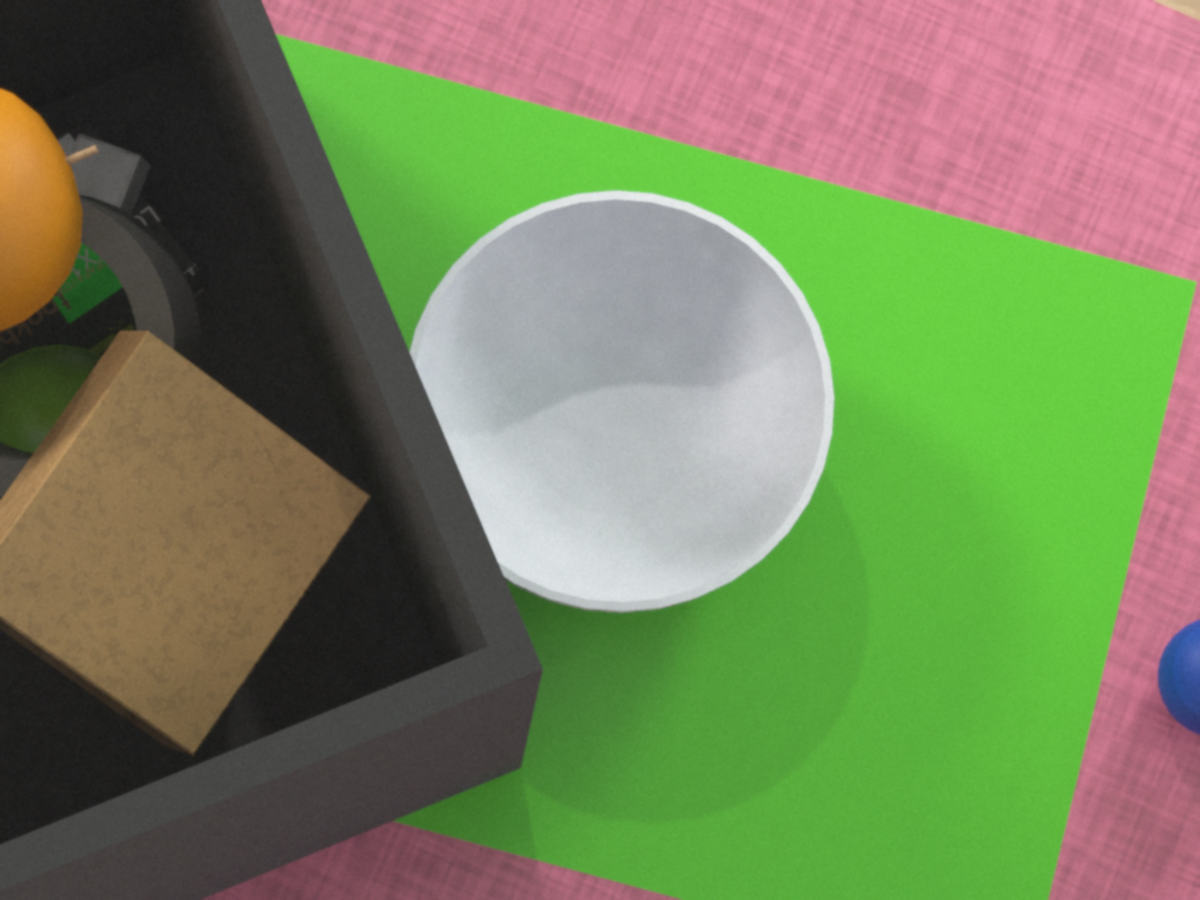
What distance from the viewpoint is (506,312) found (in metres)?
1.440

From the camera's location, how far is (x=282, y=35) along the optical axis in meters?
1.479

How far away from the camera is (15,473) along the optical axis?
130.8 centimetres

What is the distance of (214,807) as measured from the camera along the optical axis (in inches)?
47.54

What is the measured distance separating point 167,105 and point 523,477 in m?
0.188

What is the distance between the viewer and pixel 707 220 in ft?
4.619

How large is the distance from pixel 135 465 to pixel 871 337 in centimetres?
31.9

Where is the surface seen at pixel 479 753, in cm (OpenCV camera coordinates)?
(-4.0, 10.0, 134.1)

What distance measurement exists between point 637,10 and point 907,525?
21.4 centimetres

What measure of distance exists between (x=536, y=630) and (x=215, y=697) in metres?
0.191

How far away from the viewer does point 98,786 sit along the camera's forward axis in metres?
1.415

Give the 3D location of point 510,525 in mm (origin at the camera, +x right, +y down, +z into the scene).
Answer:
(-31, 27, 1429)

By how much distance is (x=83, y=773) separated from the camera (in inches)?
55.74

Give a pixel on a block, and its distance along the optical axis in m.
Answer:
(109, 173), 1.406 m

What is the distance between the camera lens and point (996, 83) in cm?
148.9
